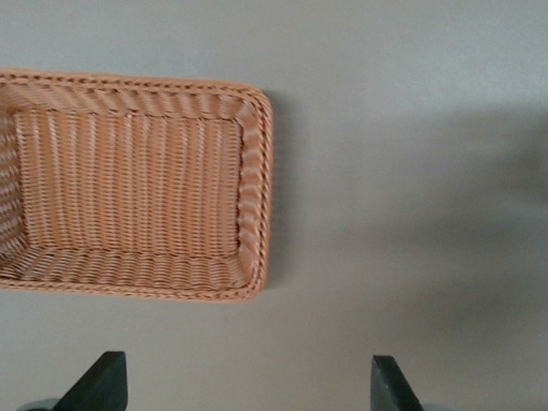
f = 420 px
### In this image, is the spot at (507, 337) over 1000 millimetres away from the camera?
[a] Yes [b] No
b

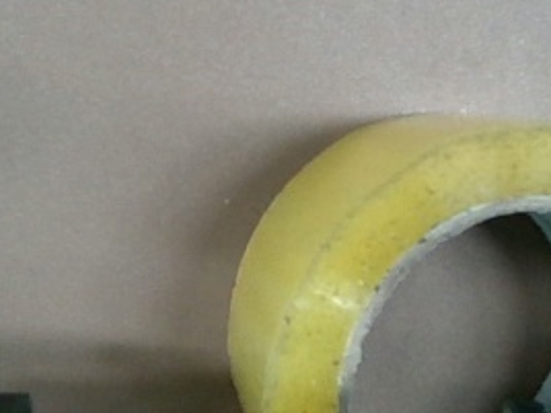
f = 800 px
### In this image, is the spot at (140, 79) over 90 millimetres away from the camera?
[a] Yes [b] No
a

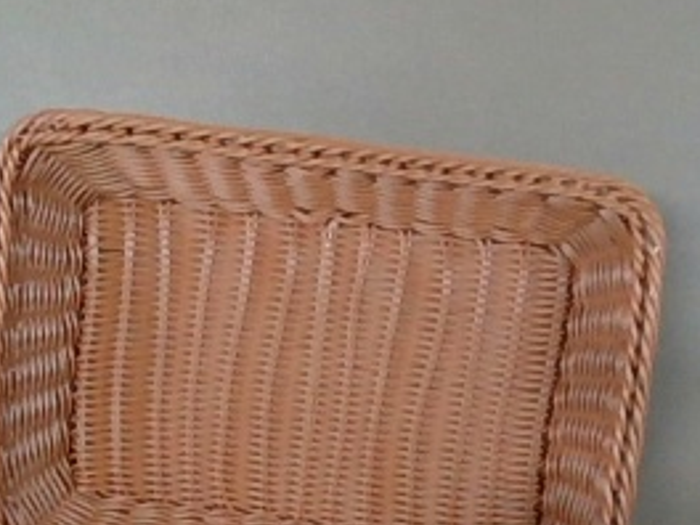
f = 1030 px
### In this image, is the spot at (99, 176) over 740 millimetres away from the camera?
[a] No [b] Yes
a

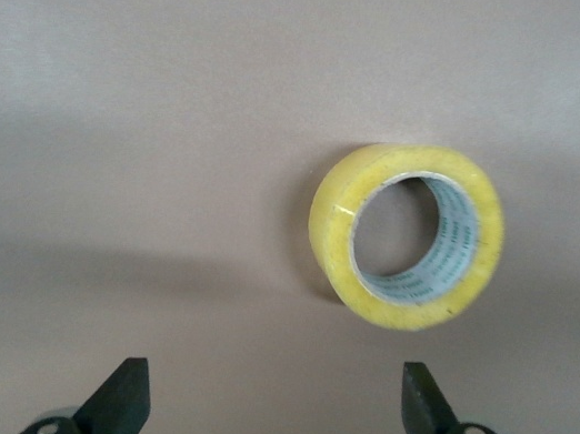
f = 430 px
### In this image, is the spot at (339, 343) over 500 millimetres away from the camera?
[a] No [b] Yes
a

